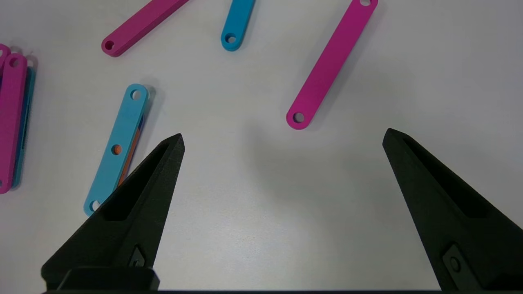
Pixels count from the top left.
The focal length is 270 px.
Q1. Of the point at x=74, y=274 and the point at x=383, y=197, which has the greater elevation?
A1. It's the point at x=74, y=274.

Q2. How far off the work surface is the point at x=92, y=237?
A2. It's 6.0in up.

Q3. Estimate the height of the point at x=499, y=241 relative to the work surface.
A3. Its height is 5.7in.

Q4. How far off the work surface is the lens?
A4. It's 8.7in up.

